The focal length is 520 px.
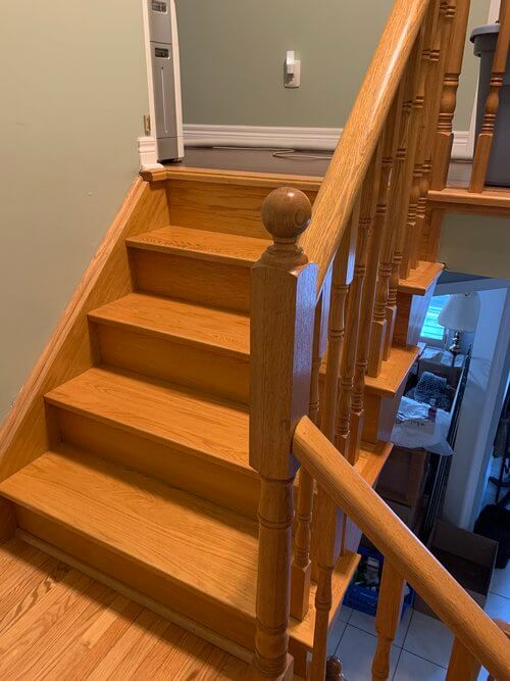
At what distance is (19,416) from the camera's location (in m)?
1.70

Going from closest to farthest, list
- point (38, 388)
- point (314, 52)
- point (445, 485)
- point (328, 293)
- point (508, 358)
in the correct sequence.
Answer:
point (328, 293), point (38, 388), point (314, 52), point (508, 358), point (445, 485)

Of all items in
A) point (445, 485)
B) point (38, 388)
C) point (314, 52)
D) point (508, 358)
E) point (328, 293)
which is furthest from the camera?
point (445, 485)

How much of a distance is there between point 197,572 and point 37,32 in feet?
5.40

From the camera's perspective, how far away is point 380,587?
96 centimetres

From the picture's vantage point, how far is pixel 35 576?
1585 millimetres

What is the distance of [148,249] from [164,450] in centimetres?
78

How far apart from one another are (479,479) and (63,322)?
12.1ft

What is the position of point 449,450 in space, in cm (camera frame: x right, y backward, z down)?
(149, -404, 85)

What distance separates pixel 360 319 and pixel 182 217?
114 cm

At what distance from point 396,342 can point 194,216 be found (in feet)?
3.27

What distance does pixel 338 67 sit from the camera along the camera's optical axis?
3086 mm

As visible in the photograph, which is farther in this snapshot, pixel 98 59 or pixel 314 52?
pixel 314 52

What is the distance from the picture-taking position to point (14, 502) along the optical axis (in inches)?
65.1

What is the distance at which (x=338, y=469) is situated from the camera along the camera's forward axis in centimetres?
83

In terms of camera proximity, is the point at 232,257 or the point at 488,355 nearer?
the point at 232,257

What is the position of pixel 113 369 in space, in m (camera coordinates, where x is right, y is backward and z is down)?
(-0.53, -1.95, 0.11)

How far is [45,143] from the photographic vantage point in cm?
170

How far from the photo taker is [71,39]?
5.64 feet

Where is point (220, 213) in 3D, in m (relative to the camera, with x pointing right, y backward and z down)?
(-0.14, -2.10, -0.51)

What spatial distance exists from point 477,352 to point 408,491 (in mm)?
1305

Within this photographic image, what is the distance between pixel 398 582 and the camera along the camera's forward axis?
90 cm

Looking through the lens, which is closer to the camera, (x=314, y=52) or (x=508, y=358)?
(x=314, y=52)
